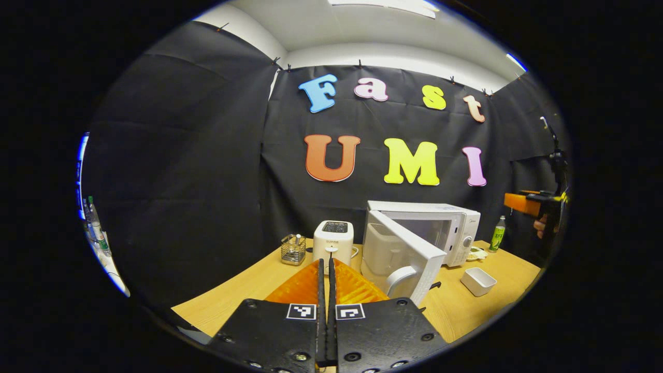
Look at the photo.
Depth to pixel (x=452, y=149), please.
The camera is 79 cm from pixel (x=452, y=149).
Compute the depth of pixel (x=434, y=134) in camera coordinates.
Approximately 81 cm.
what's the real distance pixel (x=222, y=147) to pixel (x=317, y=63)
About 101 cm apart.
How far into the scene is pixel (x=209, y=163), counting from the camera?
That's 60 cm.
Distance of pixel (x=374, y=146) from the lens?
Roughly 87 cm from the viewpoint.
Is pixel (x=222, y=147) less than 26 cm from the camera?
No.
